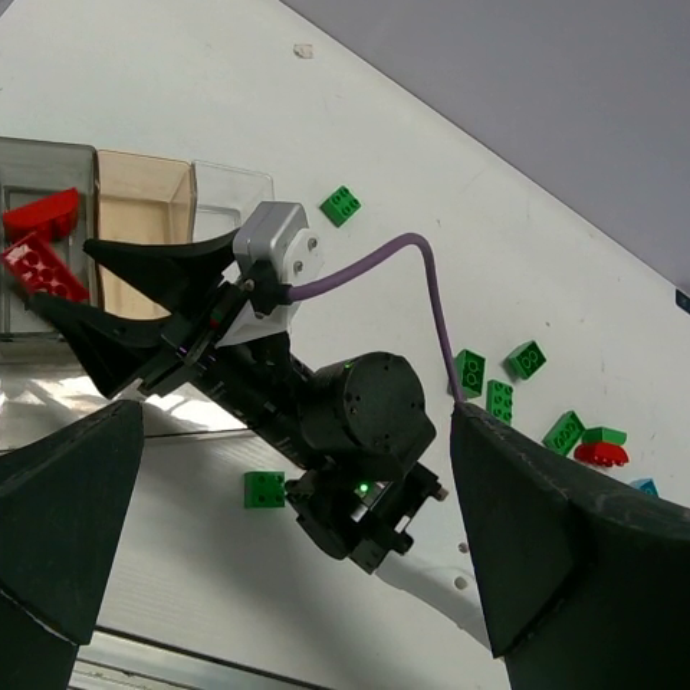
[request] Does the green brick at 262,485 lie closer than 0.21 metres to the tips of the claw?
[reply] No.
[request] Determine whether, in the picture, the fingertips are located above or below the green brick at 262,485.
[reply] The fingertips appear above the green brick at 262,485 in the picture.
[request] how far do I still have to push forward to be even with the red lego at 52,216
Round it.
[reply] Something like 29 centimetres.
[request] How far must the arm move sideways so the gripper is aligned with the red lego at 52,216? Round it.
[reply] Should be 21 centimetres left.
